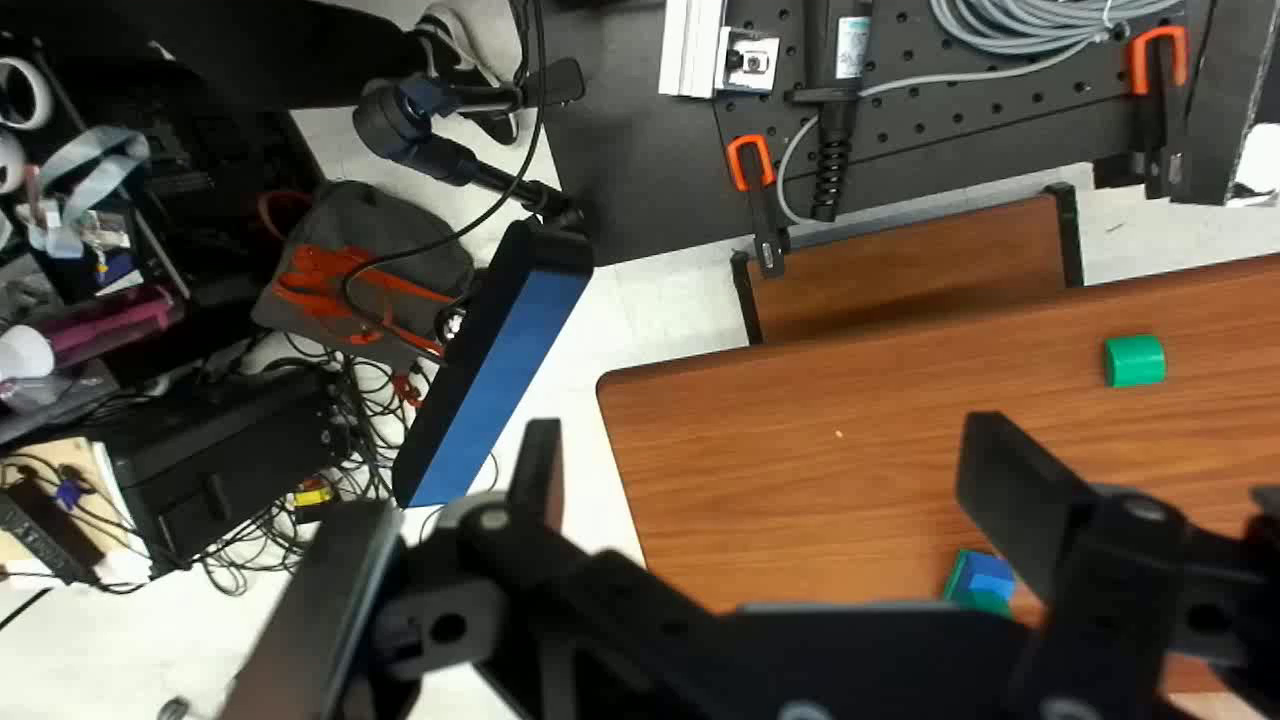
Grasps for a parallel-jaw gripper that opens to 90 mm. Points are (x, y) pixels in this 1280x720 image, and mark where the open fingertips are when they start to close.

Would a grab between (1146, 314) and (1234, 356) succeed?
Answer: No

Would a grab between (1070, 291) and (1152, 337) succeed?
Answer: No

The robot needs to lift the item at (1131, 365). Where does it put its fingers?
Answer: [[1087, 365], [1174, 353]]

